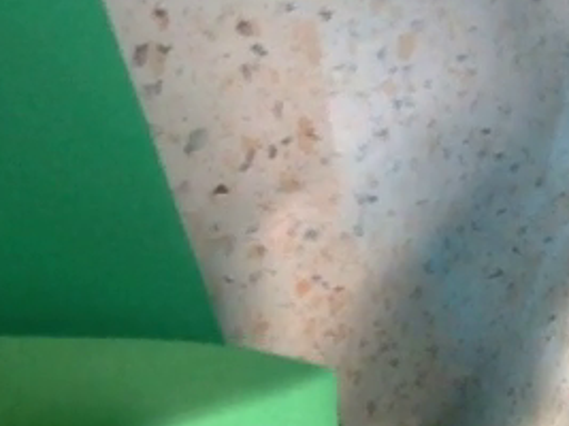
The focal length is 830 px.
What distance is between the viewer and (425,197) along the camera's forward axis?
142 millimetres

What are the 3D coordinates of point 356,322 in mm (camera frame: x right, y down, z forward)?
(12, 18, 137)

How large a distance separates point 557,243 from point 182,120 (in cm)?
11.9

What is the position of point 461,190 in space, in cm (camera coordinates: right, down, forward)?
(3.3, -0.4, 15.0)

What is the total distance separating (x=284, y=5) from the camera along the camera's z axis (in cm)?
10.6

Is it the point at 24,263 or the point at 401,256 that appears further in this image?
the point at 401,256

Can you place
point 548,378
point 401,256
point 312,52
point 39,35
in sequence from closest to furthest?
point 39,35 < point 312,52 < point 401,256 < point 548,378

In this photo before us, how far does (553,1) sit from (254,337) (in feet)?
0.293

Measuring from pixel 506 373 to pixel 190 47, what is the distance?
123 millimetres

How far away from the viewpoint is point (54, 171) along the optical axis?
85 millimetres

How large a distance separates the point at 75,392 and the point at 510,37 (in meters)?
0.102

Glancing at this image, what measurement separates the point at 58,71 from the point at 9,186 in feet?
0.040

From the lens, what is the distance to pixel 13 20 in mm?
78

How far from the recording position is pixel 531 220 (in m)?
0.175

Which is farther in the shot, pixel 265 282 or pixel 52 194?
pixel 265 282

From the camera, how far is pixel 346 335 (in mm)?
136

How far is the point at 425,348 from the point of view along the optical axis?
0.156 metres

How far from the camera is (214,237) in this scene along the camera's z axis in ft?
0.353

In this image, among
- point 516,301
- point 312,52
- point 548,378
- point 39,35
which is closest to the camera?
point 39,35

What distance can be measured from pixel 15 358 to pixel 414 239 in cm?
7.9

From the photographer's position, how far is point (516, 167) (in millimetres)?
164

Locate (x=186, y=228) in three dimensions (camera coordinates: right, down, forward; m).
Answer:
(-0.012, 0.002, 0.104)
